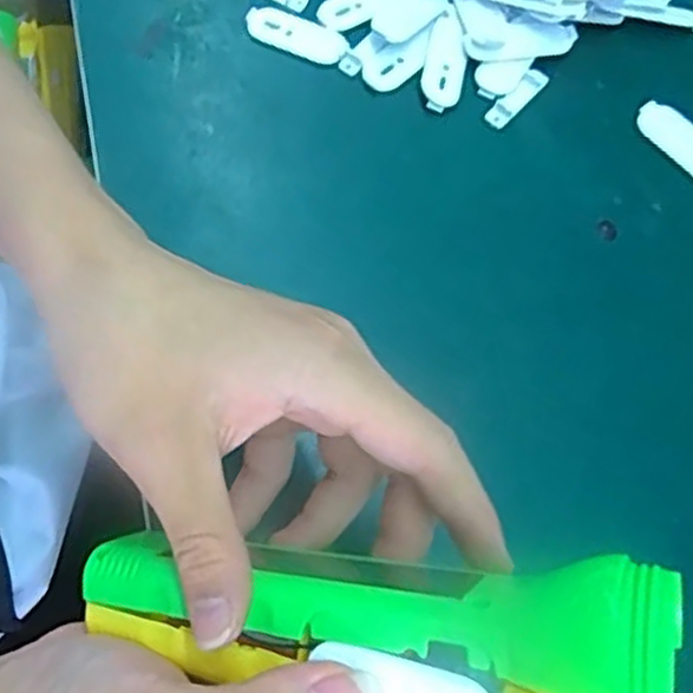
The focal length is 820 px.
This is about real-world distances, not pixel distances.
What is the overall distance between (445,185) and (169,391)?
210 mm

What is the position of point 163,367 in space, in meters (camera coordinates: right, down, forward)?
(-0.050, 0.006, 0.217)

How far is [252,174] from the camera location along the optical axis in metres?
0.388

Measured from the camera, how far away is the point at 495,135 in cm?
40.1

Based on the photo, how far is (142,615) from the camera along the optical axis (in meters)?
0.235

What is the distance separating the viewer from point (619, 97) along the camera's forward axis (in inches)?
16.34

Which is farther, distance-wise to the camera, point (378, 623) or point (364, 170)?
point (364, 170)

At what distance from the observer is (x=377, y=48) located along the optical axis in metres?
0.407

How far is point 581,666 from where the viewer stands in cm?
19.0

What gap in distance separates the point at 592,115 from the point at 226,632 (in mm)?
306

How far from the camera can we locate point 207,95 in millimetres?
394

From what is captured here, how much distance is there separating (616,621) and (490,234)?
8.63 inches

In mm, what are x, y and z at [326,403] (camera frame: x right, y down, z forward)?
(-7, 15, 217)

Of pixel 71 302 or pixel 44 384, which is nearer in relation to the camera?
pixel 71 302

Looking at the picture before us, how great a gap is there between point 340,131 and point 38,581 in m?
0.264

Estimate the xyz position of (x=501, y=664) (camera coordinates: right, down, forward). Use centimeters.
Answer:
(3.4, 7.4, 19.5)

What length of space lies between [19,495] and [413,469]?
25.0 cm

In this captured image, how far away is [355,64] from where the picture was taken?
40.2cm

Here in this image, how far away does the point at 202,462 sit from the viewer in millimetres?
219
